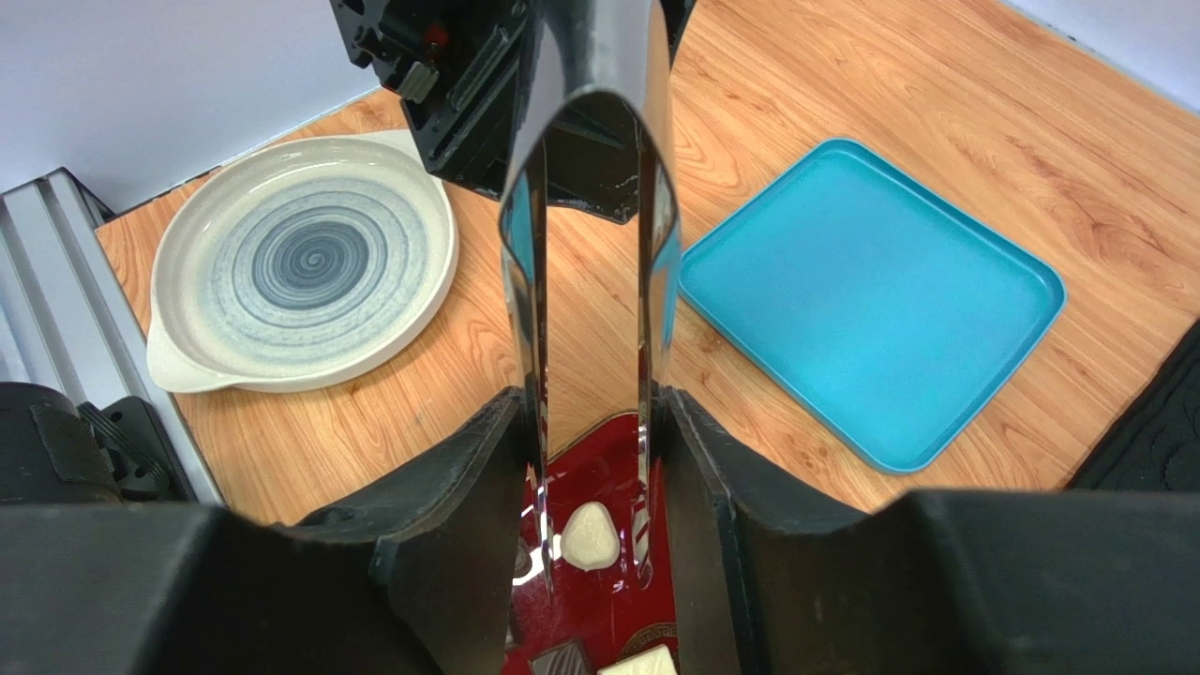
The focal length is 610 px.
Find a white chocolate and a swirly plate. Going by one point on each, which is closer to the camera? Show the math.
White chocolate: at (589, 545), depth: about 29.9 cm
Swirly plate: at (306, 259), depth: about 38.7 cm
Comparison: 29.9 < 38.7
Answer: white chocolate
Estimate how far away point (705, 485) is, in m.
0.09
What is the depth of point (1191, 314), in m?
0.38
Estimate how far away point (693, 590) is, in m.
0.09
